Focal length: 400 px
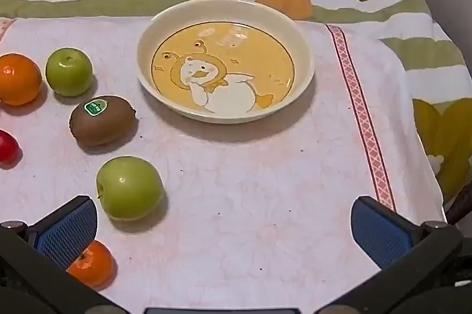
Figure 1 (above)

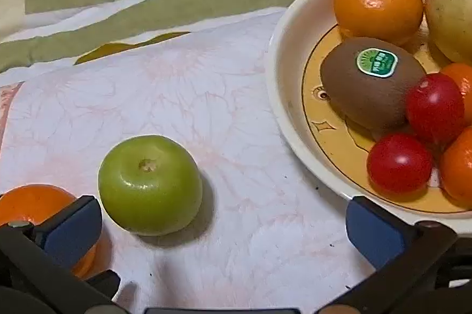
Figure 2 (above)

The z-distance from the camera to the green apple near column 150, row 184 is seven inches.
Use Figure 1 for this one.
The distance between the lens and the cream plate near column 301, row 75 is seventeen inches.
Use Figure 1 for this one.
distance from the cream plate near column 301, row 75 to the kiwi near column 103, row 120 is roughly eight inches
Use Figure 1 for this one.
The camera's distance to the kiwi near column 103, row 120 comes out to fourteen inches.
